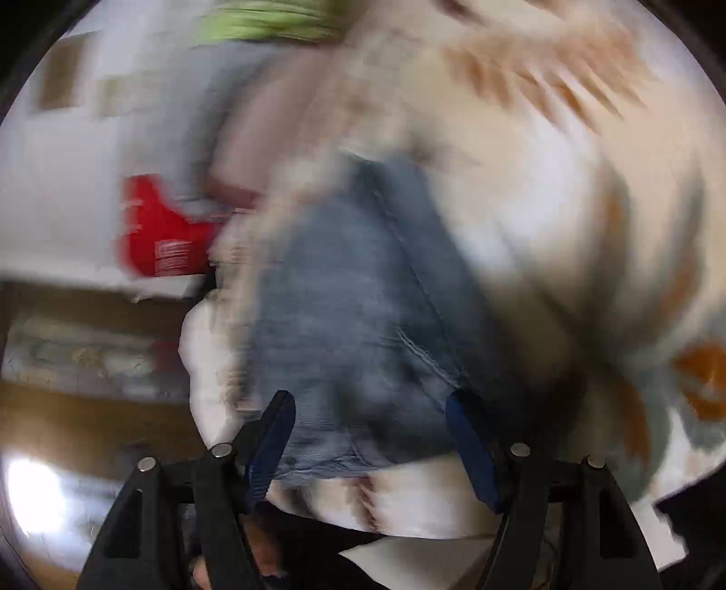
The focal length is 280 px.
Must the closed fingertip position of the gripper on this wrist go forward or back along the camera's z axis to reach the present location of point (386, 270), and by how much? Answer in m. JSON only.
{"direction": "forward", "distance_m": 0.030}

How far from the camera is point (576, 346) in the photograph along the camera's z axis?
84mm

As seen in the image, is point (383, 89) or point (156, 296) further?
point (156, 296)

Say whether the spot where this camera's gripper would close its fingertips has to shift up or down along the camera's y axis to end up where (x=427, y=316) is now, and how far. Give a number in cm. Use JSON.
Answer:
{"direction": "up", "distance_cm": 3.8}

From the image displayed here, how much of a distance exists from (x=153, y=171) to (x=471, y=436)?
3.304 feet

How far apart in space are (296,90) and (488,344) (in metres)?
0.65

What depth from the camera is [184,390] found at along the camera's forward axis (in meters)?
1.15

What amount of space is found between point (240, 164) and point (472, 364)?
29.17 inches

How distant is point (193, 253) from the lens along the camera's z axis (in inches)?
30.92

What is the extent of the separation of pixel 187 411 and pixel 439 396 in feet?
4.58

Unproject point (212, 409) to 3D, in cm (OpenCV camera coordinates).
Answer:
(-40.9, 23.6, 62.4)

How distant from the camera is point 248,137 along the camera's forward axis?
53.3 cm

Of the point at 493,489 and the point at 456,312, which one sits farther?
the point at 456,312

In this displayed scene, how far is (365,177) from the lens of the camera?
17.7cm

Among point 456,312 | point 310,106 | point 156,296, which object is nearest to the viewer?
point 456,312

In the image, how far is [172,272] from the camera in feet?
2.59

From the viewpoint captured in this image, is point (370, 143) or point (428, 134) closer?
point (428, 134)

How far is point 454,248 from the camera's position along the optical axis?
0.14 meters

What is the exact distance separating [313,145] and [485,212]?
33.7 centimetres

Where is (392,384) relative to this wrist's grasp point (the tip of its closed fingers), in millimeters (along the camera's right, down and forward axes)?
(13, 1, 27)

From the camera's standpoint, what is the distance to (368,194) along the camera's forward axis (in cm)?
17.3

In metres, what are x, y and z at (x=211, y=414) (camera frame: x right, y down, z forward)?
(-0.411, 0.250, 0.621)

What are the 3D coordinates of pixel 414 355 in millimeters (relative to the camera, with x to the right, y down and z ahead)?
(25, 19, 146)

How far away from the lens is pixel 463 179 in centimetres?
13.1

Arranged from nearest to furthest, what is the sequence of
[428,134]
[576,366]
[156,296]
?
[576,366]
[428,134]
[156,296]

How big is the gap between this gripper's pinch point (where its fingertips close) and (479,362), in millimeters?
54

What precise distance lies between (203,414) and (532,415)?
0.79 metres
